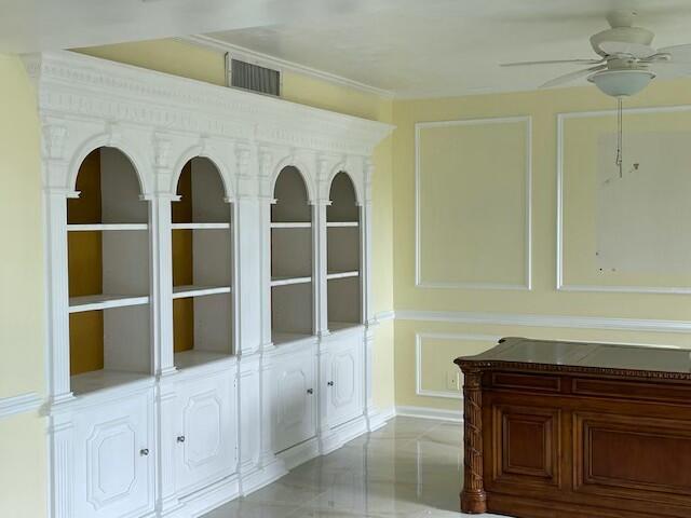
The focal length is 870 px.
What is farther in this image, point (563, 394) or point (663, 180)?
point (663, 180)

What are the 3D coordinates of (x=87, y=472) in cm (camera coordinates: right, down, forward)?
(-121, 100, 406)

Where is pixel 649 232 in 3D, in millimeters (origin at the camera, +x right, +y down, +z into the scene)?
(2193, -191, 6242)

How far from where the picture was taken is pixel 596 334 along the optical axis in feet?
21.4

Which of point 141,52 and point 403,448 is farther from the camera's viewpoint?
point 403,448

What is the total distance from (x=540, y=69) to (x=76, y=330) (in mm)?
3527

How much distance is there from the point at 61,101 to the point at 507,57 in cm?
293

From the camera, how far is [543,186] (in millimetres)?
6621

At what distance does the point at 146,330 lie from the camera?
4.53 m

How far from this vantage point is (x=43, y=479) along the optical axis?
387 cm

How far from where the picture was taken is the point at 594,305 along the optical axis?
21.3 feet

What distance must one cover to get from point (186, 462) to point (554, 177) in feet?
11.6

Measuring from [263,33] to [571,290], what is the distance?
3182 mm

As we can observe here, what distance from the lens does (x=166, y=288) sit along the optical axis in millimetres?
4551

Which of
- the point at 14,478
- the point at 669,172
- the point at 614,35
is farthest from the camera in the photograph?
the point at 669,172

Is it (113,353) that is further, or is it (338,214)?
(338,214)

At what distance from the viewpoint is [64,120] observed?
12.8 ft

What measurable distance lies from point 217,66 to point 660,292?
354cm

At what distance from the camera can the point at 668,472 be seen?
4336mm

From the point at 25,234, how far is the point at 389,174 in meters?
3.81

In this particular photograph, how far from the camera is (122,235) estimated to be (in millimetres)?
4617

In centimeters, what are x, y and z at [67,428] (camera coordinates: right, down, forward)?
(-127, 78, 395)

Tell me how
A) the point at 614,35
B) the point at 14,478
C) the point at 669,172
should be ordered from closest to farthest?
the point at 14,478, the point at 614,35, the point at 669,172
